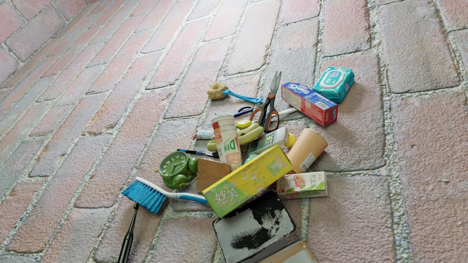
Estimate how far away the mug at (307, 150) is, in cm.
89.4
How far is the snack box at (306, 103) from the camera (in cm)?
103.3
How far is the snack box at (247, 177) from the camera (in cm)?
82.9
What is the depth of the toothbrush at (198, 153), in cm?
109.6
